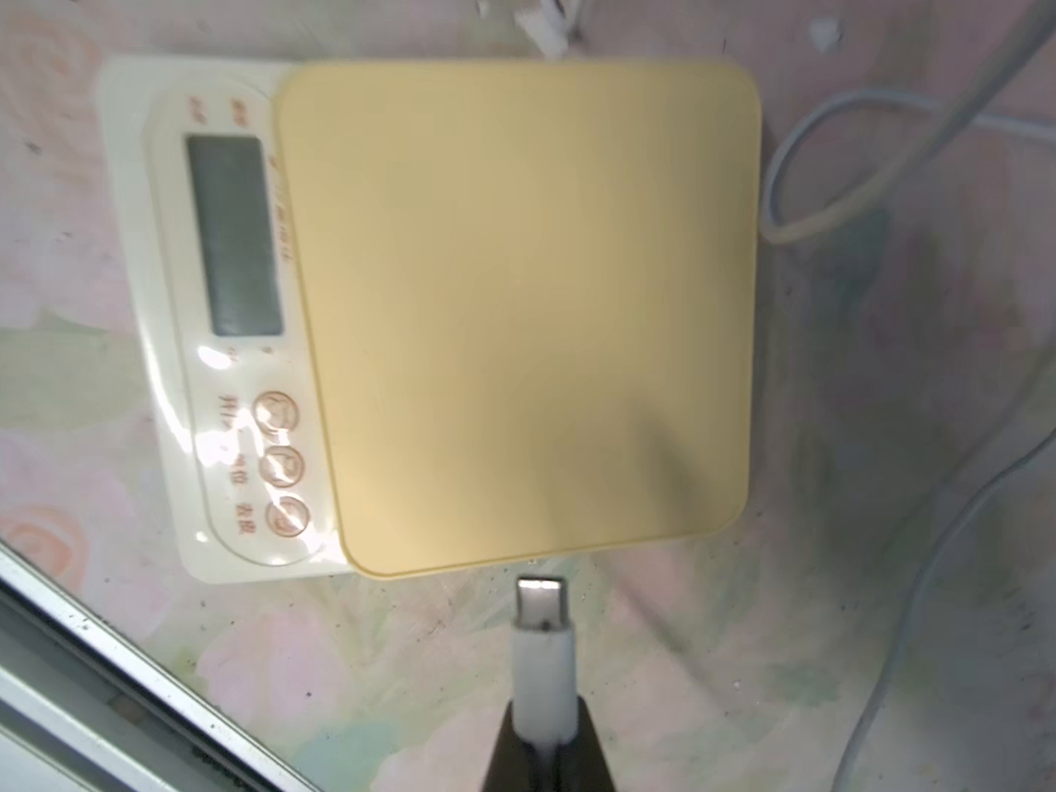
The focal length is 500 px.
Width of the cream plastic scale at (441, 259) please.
7.0 inches
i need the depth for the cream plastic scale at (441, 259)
5.3 inches.
